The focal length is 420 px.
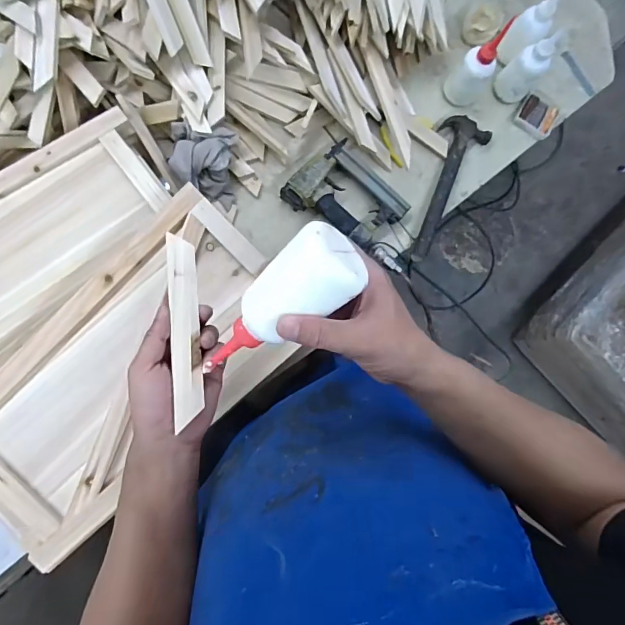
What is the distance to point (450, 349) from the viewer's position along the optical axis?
58.21 inches

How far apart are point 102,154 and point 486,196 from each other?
127.0cm

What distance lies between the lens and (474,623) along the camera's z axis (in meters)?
0.20

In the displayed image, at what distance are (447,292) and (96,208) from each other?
3.739 feet

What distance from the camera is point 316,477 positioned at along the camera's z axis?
326 millimetres

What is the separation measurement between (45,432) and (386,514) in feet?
1.49

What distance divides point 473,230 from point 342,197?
890mm

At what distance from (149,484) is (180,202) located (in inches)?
13.42

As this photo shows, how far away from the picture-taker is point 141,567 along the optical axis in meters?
0.36

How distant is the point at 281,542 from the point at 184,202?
0.42m

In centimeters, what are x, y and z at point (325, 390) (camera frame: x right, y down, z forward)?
(1.4, 8.5, 45.5)

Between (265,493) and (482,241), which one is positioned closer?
(265,493)

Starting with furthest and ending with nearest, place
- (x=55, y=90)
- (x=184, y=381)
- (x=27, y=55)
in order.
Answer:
(x=55, y=90) > (x=27, y=55) > (x=184, y=381)

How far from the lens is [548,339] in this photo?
1.23 meters

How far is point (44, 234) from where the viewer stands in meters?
0.61

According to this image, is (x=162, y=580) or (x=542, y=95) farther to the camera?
(x=542, y=95)

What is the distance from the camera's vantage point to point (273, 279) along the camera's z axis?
0.32m

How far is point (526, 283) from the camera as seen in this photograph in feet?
4.78

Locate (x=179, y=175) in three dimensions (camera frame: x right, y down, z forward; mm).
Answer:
(-215, -222, 674)

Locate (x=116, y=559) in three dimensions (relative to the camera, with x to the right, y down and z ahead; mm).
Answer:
(-173, 218, 368)

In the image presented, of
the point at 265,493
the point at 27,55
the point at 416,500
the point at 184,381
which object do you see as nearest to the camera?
the point at 416,500

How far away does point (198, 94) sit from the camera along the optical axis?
65.1cm

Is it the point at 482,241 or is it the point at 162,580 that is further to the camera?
the point at 482,241
